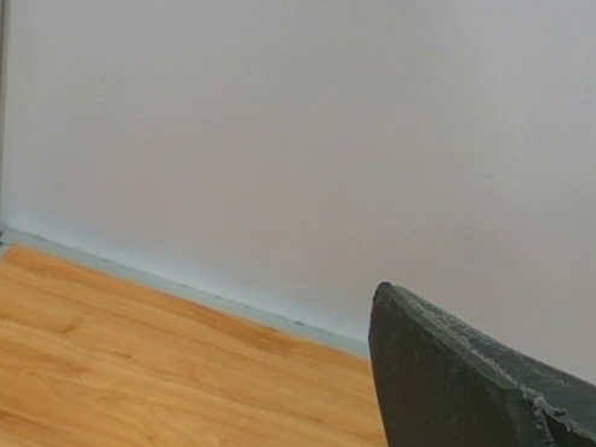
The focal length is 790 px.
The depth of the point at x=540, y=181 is 67.9 cm.
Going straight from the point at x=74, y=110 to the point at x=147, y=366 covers 24.2 cm.
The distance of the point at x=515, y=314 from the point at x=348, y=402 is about 17.1 cm.
